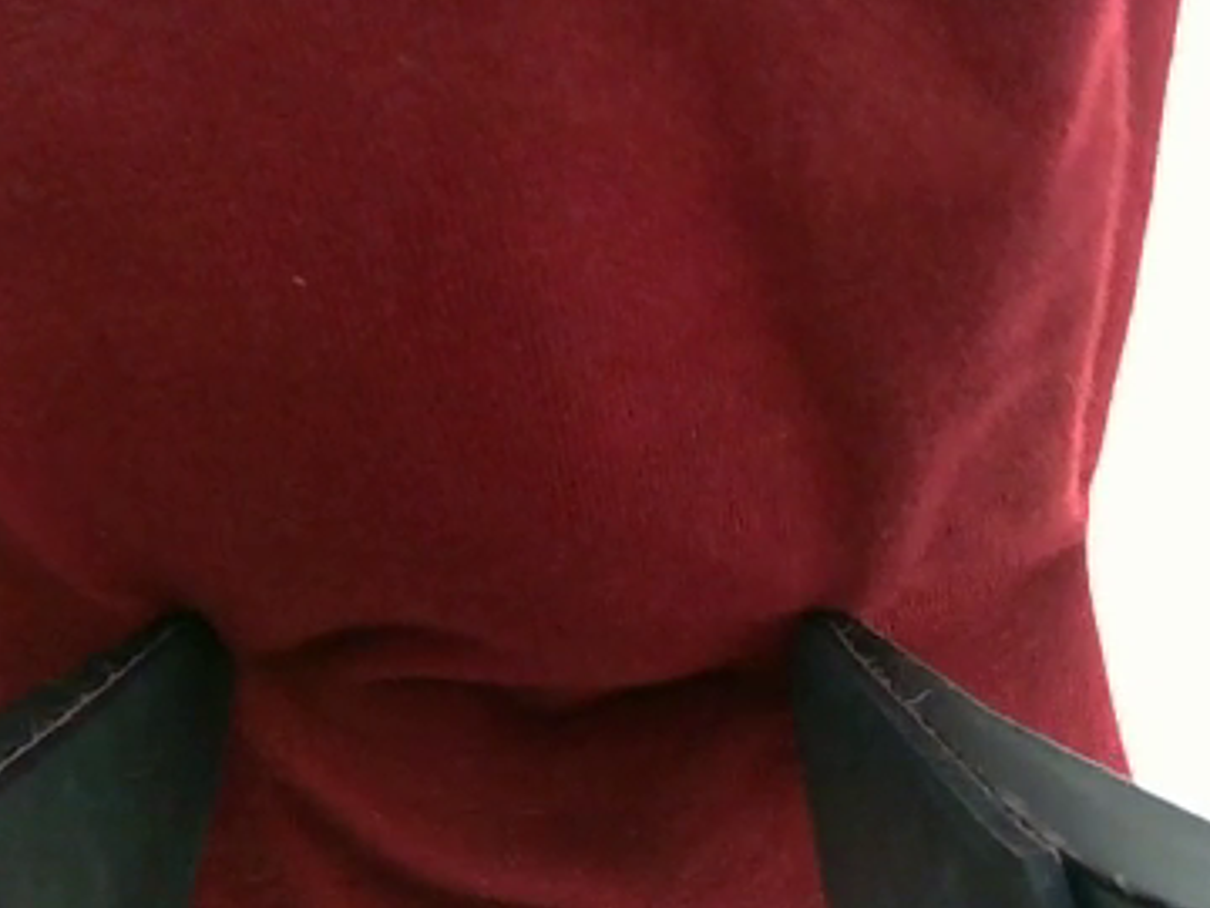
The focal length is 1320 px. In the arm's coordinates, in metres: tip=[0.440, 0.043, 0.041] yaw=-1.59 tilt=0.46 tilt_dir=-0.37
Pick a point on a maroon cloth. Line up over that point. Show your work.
Maroon cloth: pixel (455, 176)
Where the gripper would land: (509, 634)
Gap right in the picture ≈ -0.005 m
Gap up in the picture ≈ 0.054 m
Picture right, in the arm's axes = (cos(yaw), sin(yaw)) = (cos(-1.59), sin(-1.59)) = (-0.019, -1.000)
Picture up, in the arm's axes = (-sin(yaw), cos(yaw)) = (1.000, -0.019)
Move = gap right · picture right + gap up · picture up = -0.005 · (-0.019, -1.000) + 0.054 · (1.000, -0.019) = (0.054, 0.004) m
Target = tip + move = (0.440, 0.043) + (0.054, 0.004) = (0.494, 0.047) m
Distance to move = √(0.054² + 0.004²) = 0.054 m
Lined up to begin with (within 0.02 m)? 0.054 ≥ 0.02, so no
